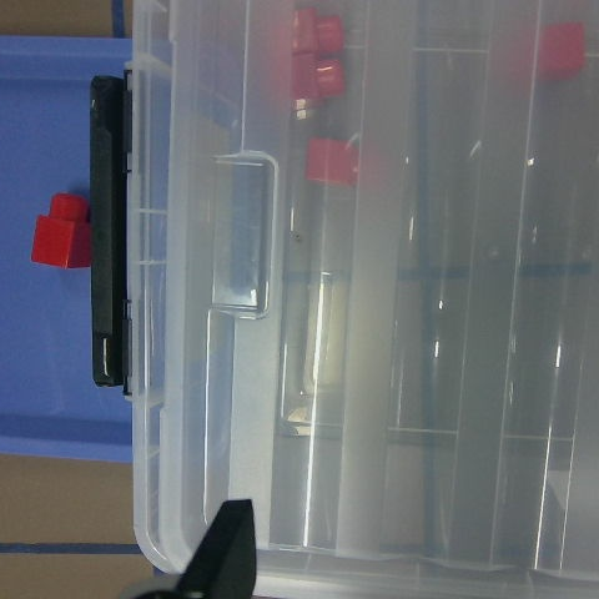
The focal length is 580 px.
Prompt: on the wrist cam picture how far up or down is the red block @ (x=61, y=240) from where the fingers aim
Response: up 7.2 centimetres

Prompt: Lateral shift needed to align the end effector with the red block @ (x=61, y=240)?
Response: left 26.4 centimetres

Prompt: Along the gripper's forward direction, how far do the fingertips have left to the red block @ (x=61, y=240)?
Response: 29.6 centimetres

